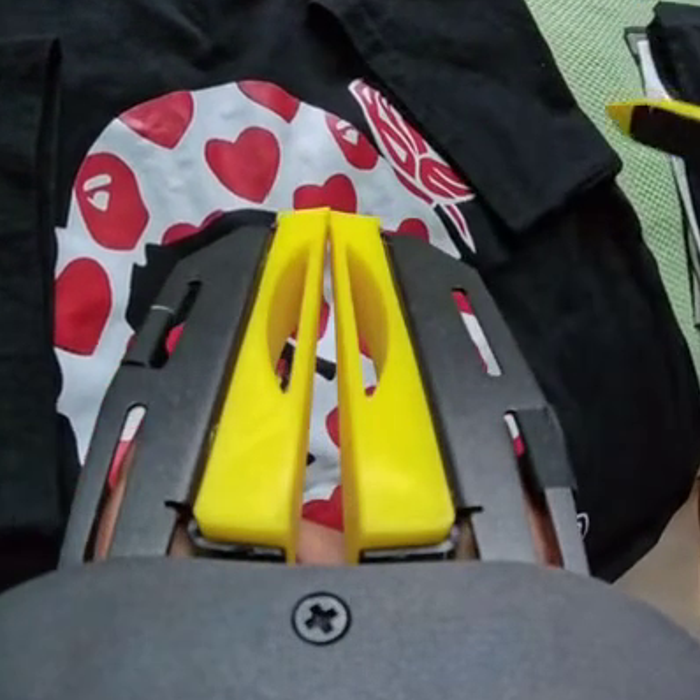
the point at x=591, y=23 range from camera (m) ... 0.372
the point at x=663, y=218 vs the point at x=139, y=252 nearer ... point at x=139, y=252
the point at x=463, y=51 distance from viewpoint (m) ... 0.288
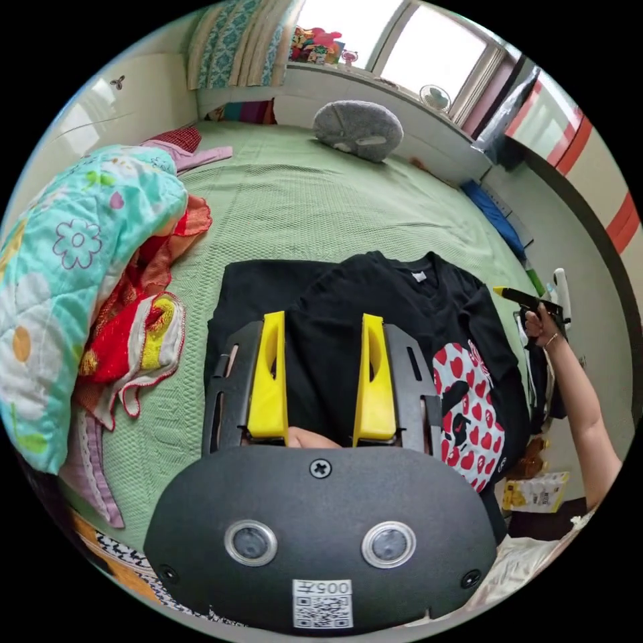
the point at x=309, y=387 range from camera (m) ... 0.191
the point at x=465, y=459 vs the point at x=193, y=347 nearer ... point at x=193, y=347
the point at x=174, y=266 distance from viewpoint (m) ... 0.238
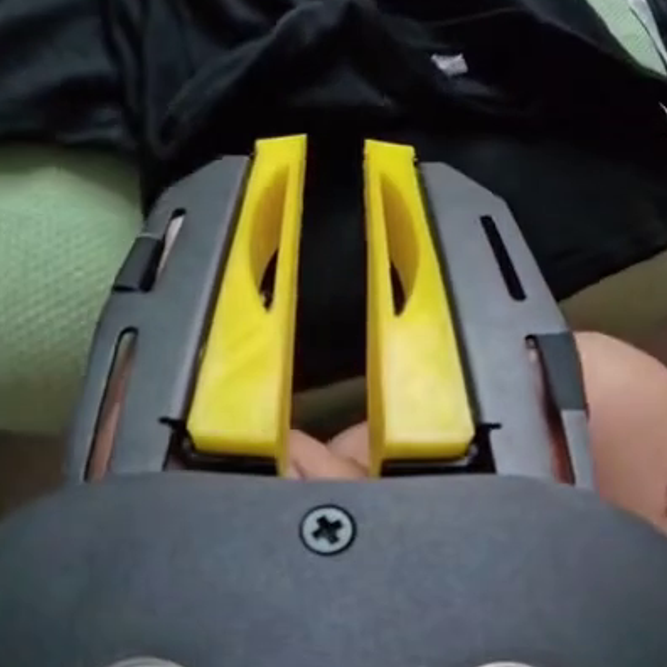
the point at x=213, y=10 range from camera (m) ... 0.270
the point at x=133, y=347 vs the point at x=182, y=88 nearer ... point at x=133, y=347
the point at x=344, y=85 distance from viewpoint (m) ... 0.298
